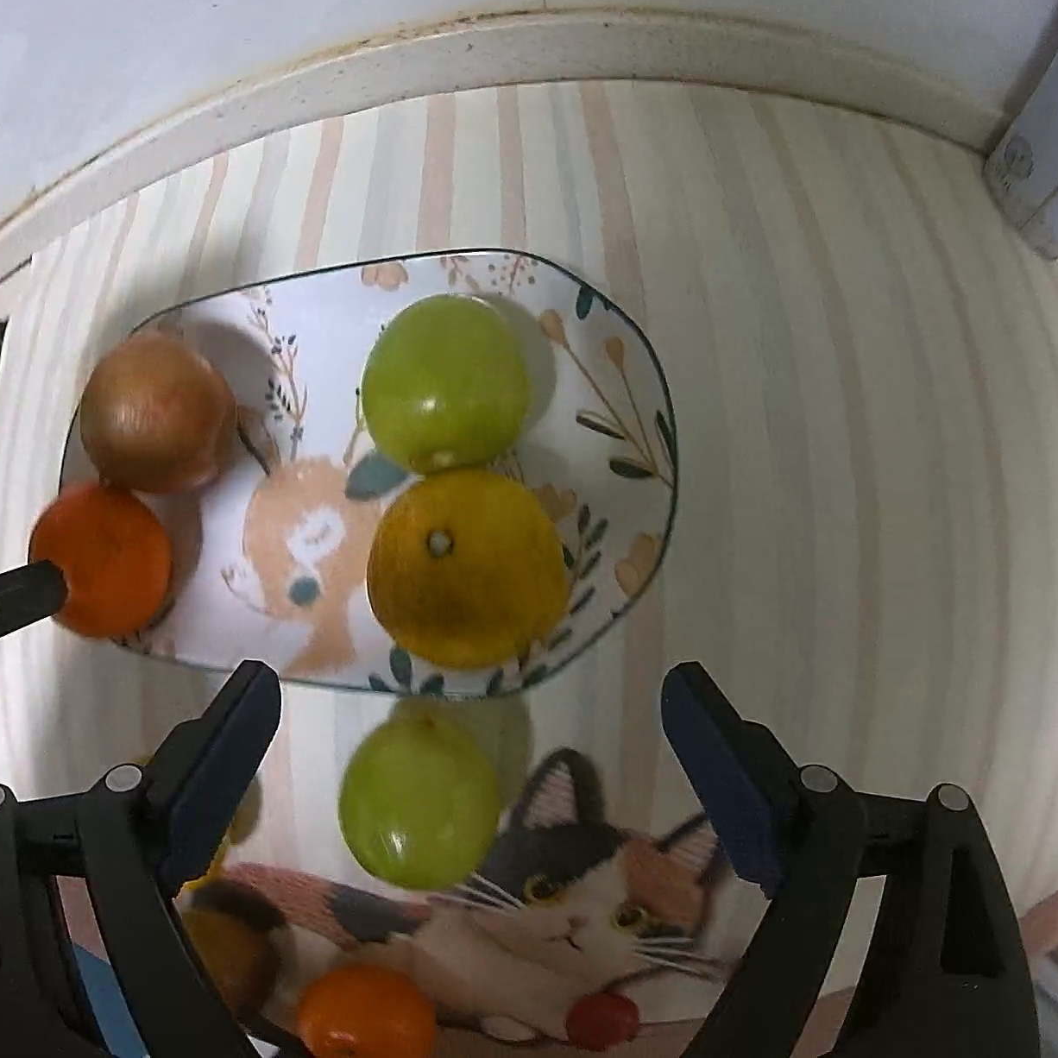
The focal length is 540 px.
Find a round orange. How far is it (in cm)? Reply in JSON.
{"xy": [110, 549], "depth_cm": 18.0}
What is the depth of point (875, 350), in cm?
17.2
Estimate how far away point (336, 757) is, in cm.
20.1
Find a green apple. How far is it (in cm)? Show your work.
Pixel: (445, 381)
Opposite edges: (362, 395), (525, 369)
Span in the image = √((525 - 362)² + (395 - 369)²) = 165 px
True span ≈ 5.0 cm
Depth = focal length × true span / span in the image = 540 × 5.0 / 165 = 16.4 cm
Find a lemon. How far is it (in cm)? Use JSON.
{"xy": [464, 569], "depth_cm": 13.3}
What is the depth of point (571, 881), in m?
0.18
